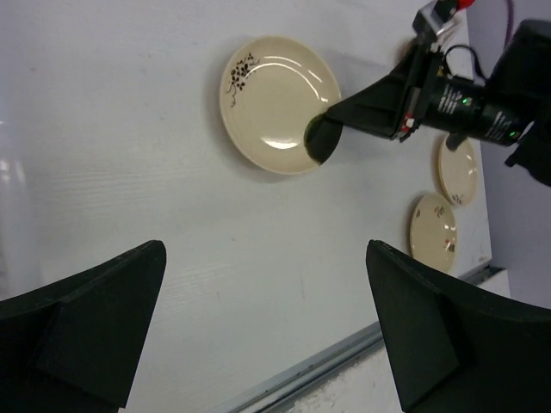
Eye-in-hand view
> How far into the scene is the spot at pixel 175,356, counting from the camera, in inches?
12.2in
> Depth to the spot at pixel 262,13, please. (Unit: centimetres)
38.0cm
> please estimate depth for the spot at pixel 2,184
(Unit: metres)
0.236m
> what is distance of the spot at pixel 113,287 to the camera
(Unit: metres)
0.104m
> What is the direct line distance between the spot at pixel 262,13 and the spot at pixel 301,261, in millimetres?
291mm
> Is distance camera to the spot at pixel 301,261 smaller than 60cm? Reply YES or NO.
YES
